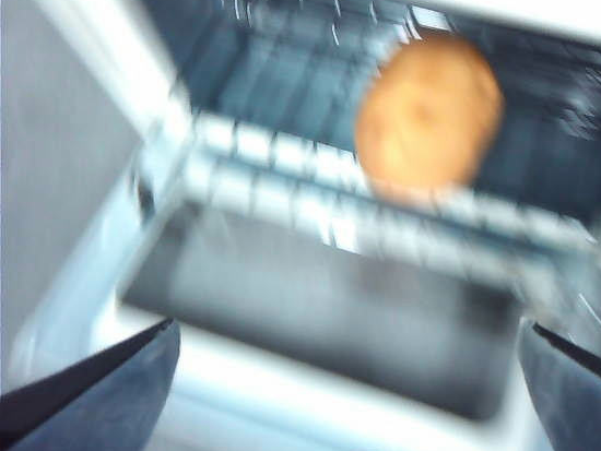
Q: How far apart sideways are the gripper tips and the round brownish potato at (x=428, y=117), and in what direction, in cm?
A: Right: 3 cm
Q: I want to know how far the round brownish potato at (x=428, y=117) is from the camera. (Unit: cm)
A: Roughly 21 cm
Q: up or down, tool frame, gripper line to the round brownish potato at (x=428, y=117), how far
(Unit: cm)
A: Up: 4 cm
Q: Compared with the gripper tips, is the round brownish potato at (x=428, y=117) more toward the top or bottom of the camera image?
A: Top
